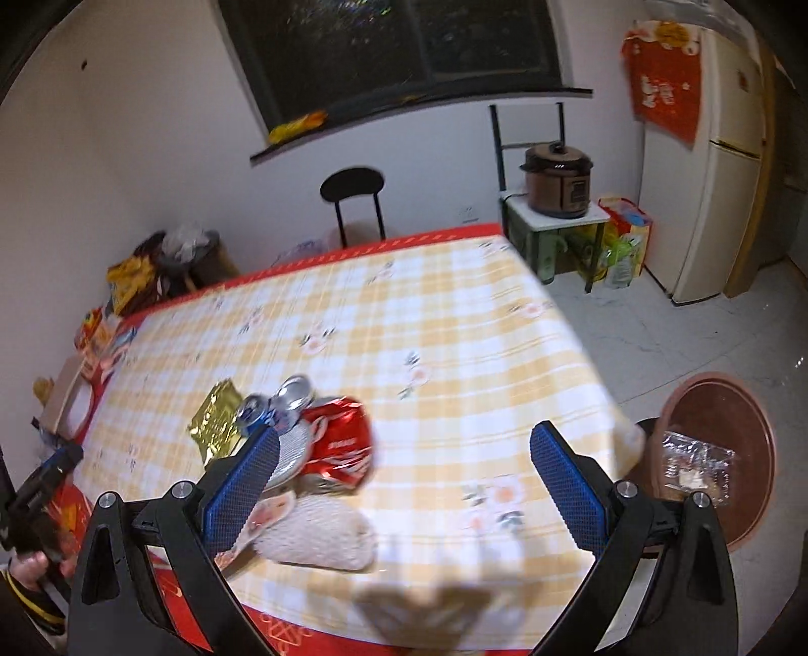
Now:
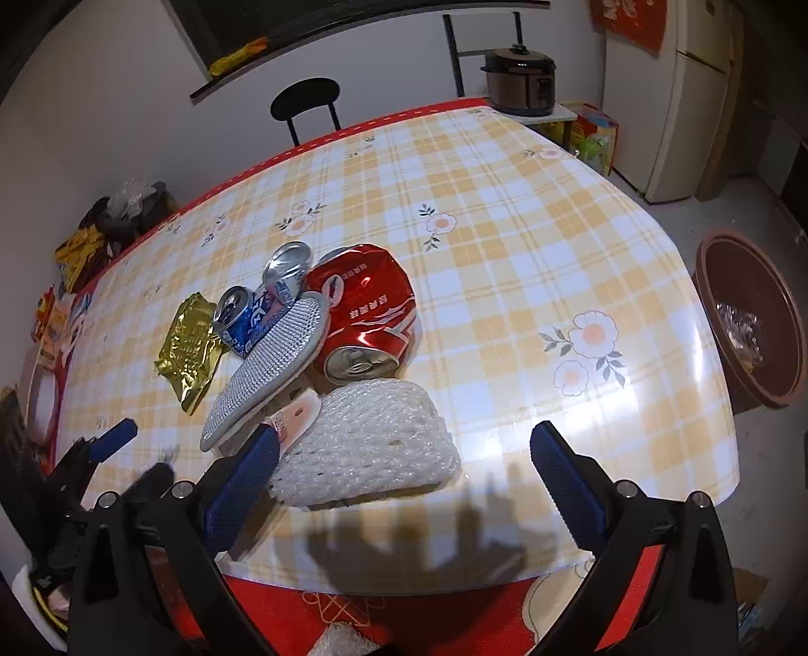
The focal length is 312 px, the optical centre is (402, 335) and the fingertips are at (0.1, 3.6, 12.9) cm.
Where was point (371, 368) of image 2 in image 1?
[334, 487]
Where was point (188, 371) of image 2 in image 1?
[213, 444]
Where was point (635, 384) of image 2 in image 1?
[523, 539]
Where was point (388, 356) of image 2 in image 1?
[344, 485]
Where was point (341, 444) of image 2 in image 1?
[300, 533]
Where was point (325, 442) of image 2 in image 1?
[292, 528]
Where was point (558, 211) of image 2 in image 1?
[516, 377]
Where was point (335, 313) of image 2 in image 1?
[316, 446]
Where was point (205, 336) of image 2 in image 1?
[229, 422]
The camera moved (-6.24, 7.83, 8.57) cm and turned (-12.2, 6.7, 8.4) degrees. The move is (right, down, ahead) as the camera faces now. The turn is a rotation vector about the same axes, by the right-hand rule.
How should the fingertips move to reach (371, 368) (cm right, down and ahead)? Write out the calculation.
In image 1: (334, 487)
Lens distortion: too large to triangulate
Estimated depth ~ 21.0 cm
Right of the camera = (x - centre x) * depth / focal length = (371 - 402) * 21.0 / 312 = -2.1 cm
Down from the camera = (y - centre y) * depth / focal length = (368 - 335) * 21.0 / 312 = 2.2 cm
Offset = (right, down, depth) - fingertips = (-2.1, 2.2, 21.0) - (0.1, 3.6, 12.9) = (-2.2, -1.4, 8.1) cm
Between the fingers? no
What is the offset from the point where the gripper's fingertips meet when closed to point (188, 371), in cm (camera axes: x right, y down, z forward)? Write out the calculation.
In image 1: (213, 444)
Lens distortion: too large to triangulate
Estimated depth ~ 26.8 cm
Right of the camera ~ -22.4 cm
Down from the camera ~ 3.8 cm
Offset = (right, down, depth) - fingertips = (-22.4, 3.8, 26.8) - (0.1, 3.6, 12.9) = (-22.5, 0.2, 13.9) cm
Between the fingers? no
